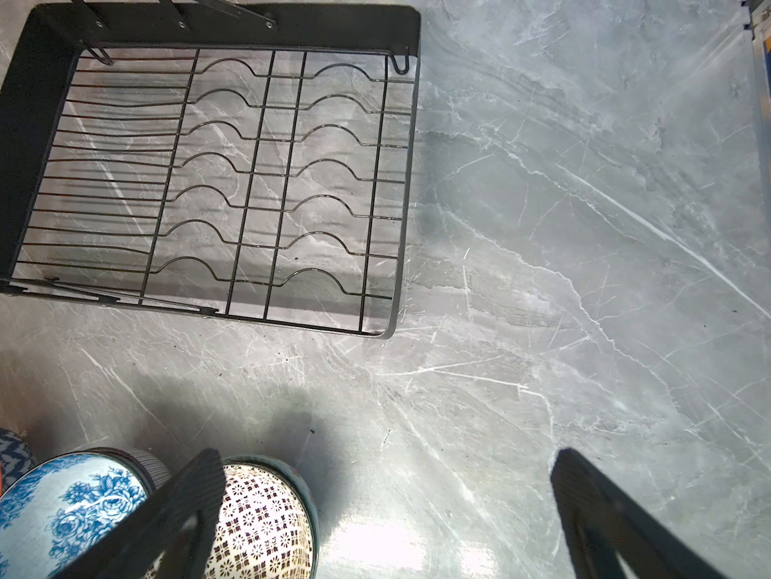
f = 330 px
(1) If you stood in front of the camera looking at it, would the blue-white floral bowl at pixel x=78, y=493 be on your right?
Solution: Yes
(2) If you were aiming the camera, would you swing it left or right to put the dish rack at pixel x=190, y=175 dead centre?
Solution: Left
